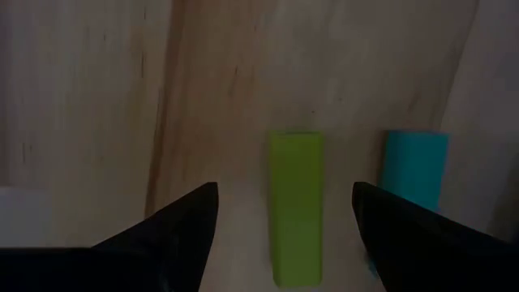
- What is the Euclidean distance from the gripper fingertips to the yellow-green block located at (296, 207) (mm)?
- about 16 mm
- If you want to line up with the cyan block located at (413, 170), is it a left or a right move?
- right
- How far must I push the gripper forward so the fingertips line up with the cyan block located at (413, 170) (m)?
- about 0.014 m
